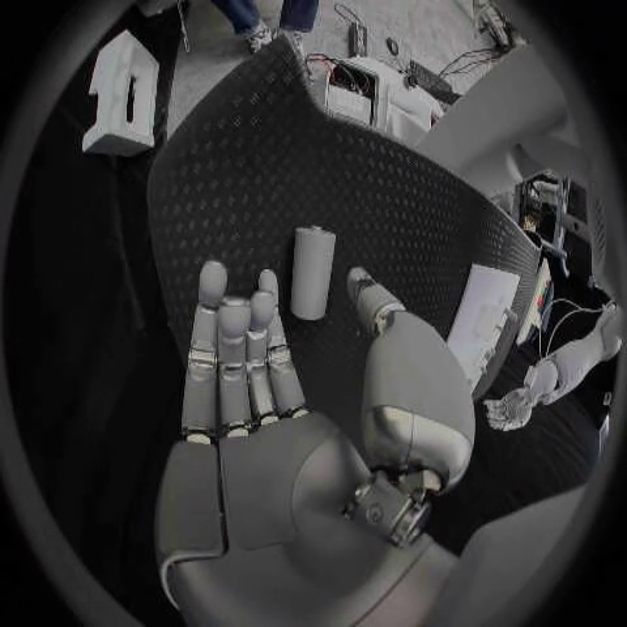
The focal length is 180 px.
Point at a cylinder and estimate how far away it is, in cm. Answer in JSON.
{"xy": [314, 247], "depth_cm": 12.6}
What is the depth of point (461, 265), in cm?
21.0
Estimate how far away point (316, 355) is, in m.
0.205
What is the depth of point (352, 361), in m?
0.223
